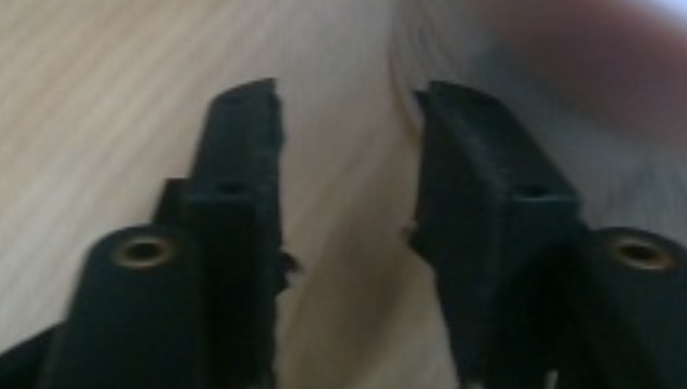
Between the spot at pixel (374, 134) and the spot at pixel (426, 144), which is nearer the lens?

spot at pixel (426, 144)

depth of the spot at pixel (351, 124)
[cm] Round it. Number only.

14

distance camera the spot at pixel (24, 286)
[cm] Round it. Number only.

13

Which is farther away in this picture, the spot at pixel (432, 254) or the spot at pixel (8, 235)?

spot at pixel (8, 235)

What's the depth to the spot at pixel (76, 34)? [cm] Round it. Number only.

14

